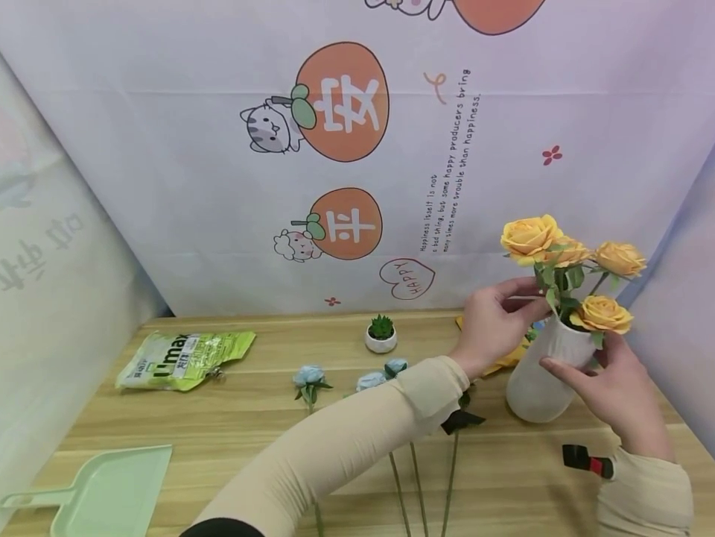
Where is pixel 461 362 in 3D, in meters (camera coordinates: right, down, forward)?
(0.119, 0.120, 0.401)

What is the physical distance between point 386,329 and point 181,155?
461mm

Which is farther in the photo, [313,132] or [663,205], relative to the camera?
[663,205]

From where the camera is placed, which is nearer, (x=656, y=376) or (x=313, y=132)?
(x=313, y=132)

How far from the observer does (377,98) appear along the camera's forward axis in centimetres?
46.7

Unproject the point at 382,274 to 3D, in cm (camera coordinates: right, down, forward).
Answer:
(5.1, 1.4, 69.8)

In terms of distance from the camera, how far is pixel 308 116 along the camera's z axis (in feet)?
1.581

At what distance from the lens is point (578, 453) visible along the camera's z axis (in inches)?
15.96

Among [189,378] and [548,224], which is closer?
[548,224]

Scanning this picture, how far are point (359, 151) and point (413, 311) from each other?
16.54 inches

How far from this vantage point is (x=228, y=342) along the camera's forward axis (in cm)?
70.4

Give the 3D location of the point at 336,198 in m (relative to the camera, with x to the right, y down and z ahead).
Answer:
(-0.034, -0.125, 0.575)

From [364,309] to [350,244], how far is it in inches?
8.26

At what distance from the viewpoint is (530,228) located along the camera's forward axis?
1.155 ft

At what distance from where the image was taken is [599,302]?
1.309ft

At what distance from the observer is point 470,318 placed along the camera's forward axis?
0.415 meters

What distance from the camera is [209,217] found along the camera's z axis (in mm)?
604

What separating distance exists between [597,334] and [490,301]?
0.435ft

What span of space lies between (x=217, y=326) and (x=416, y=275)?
0.434 m

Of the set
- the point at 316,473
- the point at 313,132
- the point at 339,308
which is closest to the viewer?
the point at 316,473

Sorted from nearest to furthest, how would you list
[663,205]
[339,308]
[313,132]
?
[313,132] → [663,205] → [339,308]

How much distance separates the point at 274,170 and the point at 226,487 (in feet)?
1.437

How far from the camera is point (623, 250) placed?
0.394 metres
